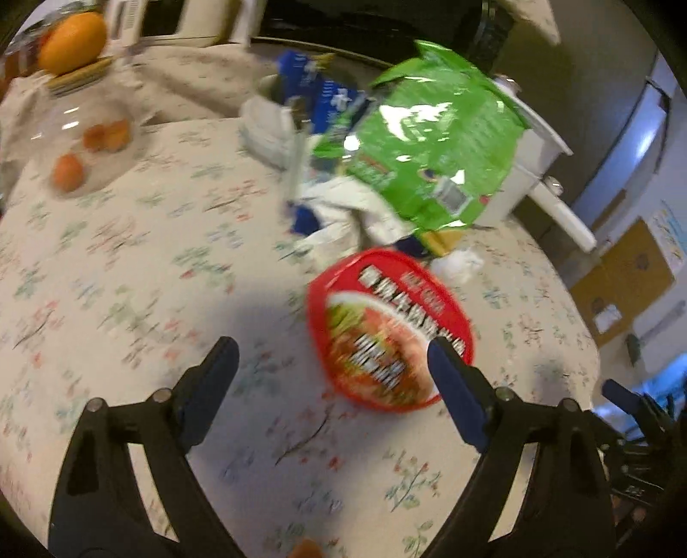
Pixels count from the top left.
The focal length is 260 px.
- Determine the distance from the spot at pixel (204, 177) to the spot at pixel (165, 101).
A. 21.1 cm B. 9.8 cm
- A
- How far away does the spot at pixel (479, 208) sit from the point where this was shot?
A. 40.8 cm B. 20.5 cm
- B
- Say the depth of the spot at pixel (165, 101).
A. 17.5 cm B. 43.0 cm C. 27.5 cm D. 67.4 cm
- C
- Can you tell me whether the spot at pixel (180, 204) or the spot at pixel (341, 426) is closer to the camera?
A. the spot at pixel (180, 204) B. the spot at pixel (341, 426)
- B
